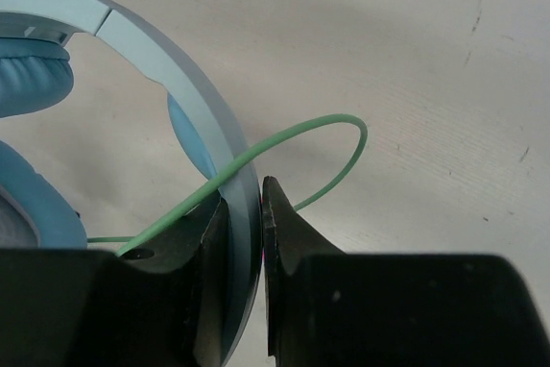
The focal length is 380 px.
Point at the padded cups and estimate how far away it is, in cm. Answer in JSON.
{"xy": [7, 98], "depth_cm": 11.8}
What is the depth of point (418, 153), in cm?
37.6
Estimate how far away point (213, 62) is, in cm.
47.1
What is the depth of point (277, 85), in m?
0.44
